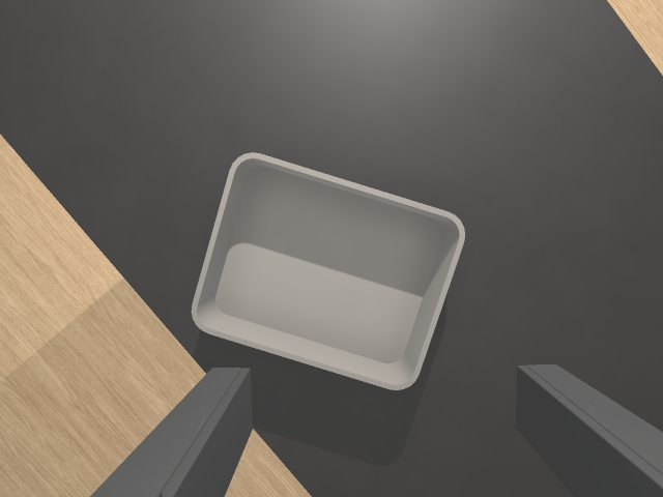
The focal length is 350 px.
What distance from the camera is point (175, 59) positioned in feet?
1.261

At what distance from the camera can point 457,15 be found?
0.374 meters

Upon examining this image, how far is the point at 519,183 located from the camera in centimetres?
38.7

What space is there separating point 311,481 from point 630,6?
1711 millimetres

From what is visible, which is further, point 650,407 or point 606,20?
point 650,407

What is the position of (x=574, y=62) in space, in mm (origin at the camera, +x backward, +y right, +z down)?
(-376, 258, -197)

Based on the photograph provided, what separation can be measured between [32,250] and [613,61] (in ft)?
5.618

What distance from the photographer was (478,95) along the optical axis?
38.0 cm

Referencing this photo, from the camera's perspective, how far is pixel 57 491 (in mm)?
1393

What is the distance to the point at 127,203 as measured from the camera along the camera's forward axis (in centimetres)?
39.8

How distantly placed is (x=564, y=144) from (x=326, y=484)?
0.470m

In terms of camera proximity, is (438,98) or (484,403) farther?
(484,403)

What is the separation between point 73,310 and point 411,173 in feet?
4.781

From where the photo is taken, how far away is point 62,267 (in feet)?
4.338

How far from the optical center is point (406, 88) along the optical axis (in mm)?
381

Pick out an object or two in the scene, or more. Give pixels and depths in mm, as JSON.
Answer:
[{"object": "bin", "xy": [326, 271], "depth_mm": 396}]

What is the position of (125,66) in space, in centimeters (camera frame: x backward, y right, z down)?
(-38.6, -22.4, -19.8)
